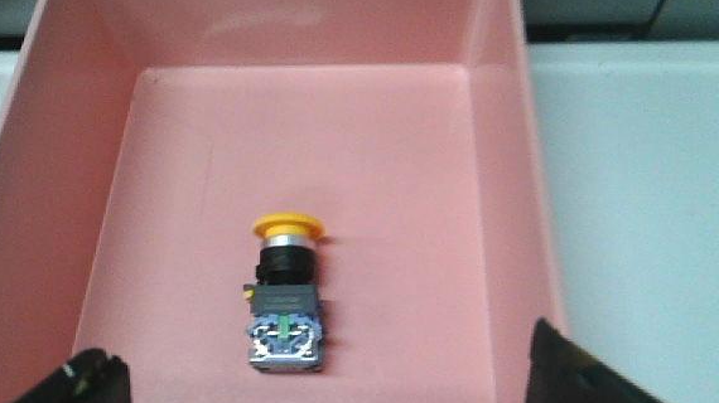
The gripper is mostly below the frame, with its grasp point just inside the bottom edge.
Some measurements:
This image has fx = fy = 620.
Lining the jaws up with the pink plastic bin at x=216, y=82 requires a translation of 6.7cm to the left and 1.3cm up.
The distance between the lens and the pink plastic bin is 40.4cm.
